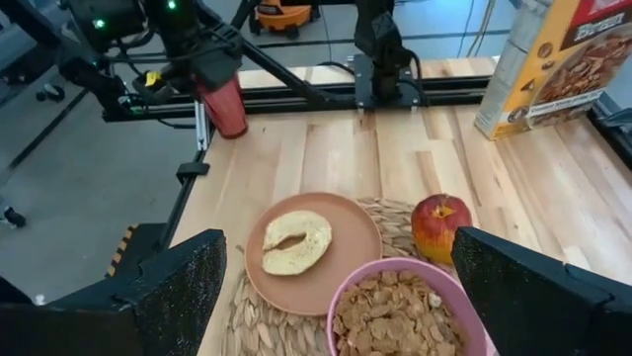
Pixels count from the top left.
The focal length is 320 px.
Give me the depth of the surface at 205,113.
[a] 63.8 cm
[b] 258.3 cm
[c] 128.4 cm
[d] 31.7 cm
a
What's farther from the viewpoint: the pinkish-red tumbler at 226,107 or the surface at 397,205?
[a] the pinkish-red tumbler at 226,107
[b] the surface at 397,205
a
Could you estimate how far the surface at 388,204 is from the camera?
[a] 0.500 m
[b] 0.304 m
a
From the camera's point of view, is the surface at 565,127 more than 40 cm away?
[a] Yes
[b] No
a
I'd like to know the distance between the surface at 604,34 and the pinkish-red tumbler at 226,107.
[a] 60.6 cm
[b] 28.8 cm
a
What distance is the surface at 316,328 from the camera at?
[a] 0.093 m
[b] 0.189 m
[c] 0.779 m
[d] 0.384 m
d
